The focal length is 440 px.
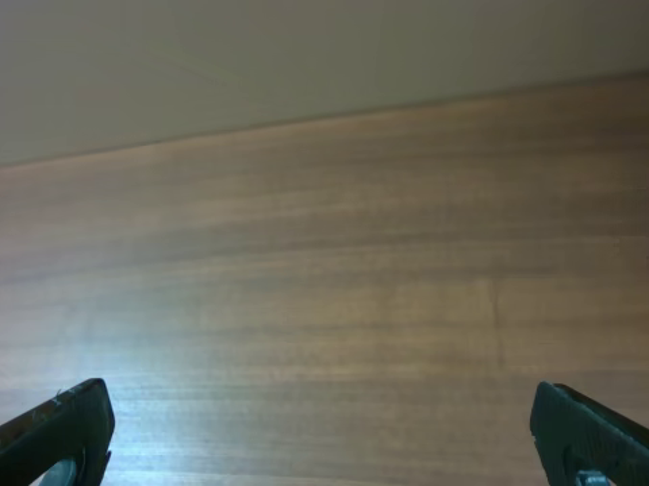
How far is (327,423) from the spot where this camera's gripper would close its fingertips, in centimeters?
31.8

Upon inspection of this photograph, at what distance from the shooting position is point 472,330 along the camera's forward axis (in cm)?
41.1

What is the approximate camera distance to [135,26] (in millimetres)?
525

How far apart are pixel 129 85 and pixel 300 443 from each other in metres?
0.505

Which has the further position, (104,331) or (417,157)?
(417,157)

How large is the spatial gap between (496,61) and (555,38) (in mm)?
69

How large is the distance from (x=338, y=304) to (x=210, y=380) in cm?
14.8

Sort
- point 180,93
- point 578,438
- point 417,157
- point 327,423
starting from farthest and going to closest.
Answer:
point 180,93 > point 417,157 > point 327,423 > point 578,438

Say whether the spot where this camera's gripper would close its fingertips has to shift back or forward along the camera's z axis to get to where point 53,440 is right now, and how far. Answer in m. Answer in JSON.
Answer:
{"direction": "back", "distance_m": 0.020}

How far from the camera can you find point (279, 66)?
56.6 centimetres

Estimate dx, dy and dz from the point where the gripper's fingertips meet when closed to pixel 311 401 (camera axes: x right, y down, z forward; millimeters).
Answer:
(-13, 111, 306)

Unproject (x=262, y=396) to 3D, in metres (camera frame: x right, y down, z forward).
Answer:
(-0.058, 0.145, 0.414)

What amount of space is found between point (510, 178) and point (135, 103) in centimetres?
51.1

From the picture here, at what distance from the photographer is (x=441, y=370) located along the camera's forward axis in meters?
0.394

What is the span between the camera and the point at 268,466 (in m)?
0.375

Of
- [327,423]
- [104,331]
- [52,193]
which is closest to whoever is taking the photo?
[327,423]

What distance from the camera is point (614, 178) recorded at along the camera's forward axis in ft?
1.572

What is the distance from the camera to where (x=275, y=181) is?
58.3 centimetres

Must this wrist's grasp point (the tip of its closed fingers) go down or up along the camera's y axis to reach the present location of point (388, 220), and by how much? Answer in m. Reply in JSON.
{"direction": "up", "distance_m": 0.060}

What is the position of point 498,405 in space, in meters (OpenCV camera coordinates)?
(0.147, 0.138, 0.367)

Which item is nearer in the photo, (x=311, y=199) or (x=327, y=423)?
(x=327, y=423)

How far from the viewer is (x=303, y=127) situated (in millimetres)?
637

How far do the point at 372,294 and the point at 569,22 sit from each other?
1.301 ft

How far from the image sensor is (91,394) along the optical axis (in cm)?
8.7

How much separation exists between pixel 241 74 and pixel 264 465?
462 mm

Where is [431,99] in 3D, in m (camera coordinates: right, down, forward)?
(0.147, -0.197, 0.597)
